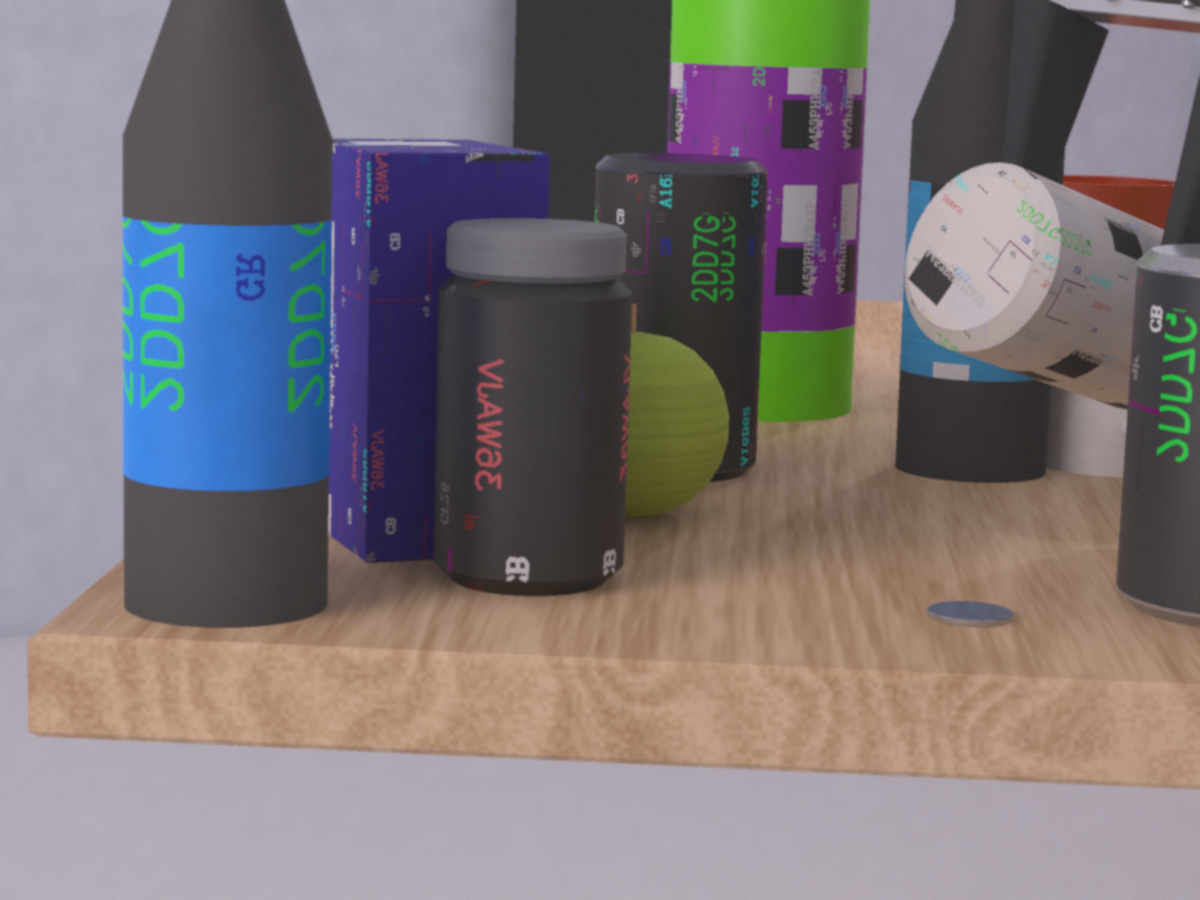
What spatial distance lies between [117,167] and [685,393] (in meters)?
2.760

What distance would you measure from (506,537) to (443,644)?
62mm

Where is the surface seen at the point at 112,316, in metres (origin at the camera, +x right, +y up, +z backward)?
(-0.681, 0.187, -3.549)

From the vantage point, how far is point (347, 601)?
763mm

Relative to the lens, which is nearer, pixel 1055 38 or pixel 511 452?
pixel 511 452

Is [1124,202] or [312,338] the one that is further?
[1124,202]

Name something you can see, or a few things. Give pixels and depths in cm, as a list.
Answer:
- jar (532, 406): 76.0 cm

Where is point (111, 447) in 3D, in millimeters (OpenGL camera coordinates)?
(-689, 4, -3580)

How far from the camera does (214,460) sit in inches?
28.23

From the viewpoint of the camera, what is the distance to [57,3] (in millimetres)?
3432

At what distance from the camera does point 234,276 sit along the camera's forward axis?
0.709 meters

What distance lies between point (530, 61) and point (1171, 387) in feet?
10.157

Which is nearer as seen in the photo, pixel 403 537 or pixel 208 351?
pixel 208 351

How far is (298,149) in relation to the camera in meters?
0.713

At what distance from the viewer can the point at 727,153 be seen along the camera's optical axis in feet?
3.626

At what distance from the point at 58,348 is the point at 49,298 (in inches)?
2.80

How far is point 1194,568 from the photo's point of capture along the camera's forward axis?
2.479 ft

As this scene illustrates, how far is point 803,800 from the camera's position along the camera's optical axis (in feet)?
9.548
